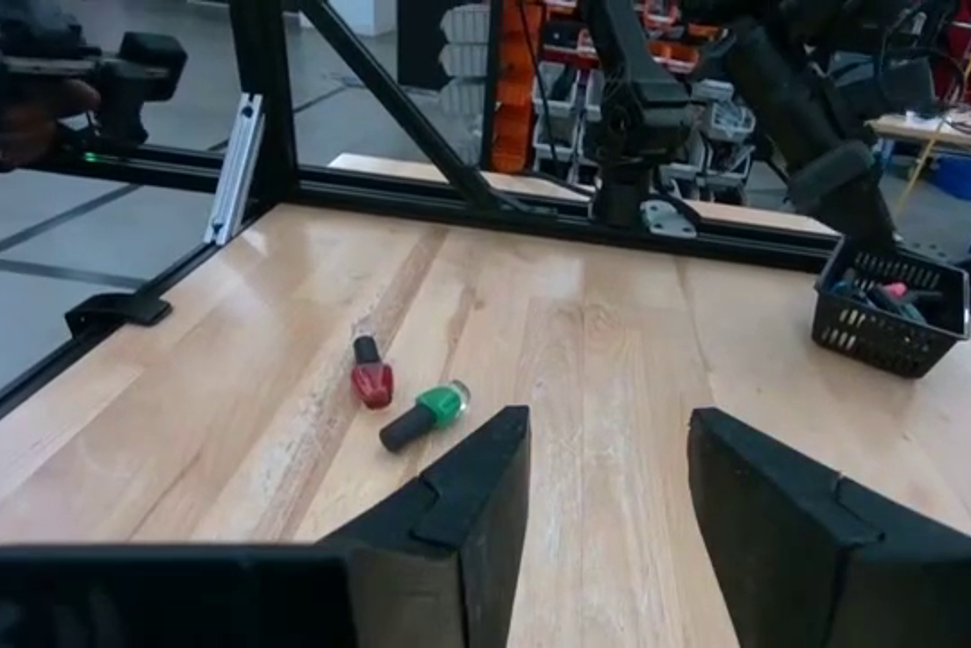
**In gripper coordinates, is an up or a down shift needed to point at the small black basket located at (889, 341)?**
down

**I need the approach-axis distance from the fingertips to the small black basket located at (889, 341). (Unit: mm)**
approx. 325 mm

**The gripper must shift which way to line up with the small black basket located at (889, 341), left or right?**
right

